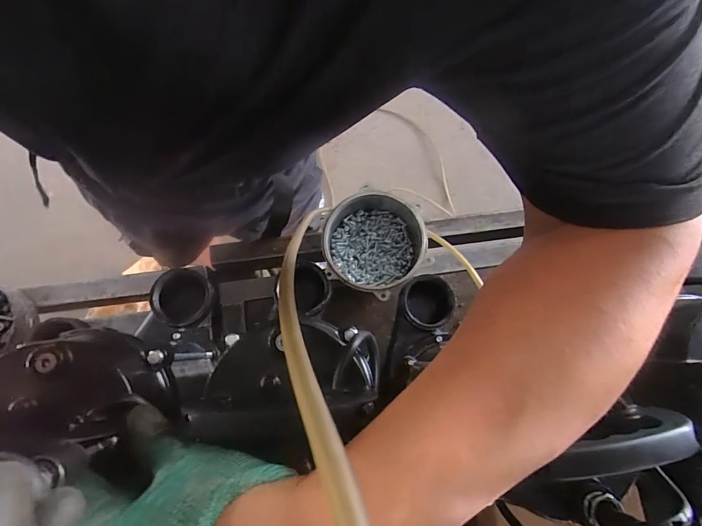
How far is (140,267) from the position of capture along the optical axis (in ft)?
3.79

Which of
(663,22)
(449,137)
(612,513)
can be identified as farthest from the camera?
(449,137)

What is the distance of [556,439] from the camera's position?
0.17m

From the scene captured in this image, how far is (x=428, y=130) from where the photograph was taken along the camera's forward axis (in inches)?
50.64

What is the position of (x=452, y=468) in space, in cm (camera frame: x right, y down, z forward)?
(4.2, 8.6, 15.8)

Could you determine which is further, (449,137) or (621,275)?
(449,137)

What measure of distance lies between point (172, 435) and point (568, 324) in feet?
0.72

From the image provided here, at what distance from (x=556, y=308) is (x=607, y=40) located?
118 millimetres

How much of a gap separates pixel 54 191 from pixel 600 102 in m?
1.92

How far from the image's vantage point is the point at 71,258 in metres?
1.57

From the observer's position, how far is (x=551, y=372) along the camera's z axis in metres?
0.17

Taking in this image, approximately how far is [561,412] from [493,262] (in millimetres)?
576

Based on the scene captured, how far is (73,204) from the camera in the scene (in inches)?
62.54

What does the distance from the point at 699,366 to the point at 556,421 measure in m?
0.19

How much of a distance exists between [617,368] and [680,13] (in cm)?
15.5

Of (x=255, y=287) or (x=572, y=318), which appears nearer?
(x=572, y=318)

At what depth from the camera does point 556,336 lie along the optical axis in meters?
0.18

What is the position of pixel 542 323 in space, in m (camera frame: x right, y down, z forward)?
(0.092, 0.029, 0.183)

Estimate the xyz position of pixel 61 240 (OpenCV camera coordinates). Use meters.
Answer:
(-1.191, -0.091, 1.557)

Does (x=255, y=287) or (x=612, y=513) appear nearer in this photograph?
(x=612, y=513)

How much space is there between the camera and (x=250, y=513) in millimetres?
161

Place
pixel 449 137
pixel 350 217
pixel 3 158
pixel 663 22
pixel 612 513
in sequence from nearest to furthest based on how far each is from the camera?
1. pixel 663 22
2. pixel 612 513
3. pixel 350 217
4. pixel 449 137
5. pixel 3 158

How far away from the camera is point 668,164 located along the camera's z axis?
18.0 cm
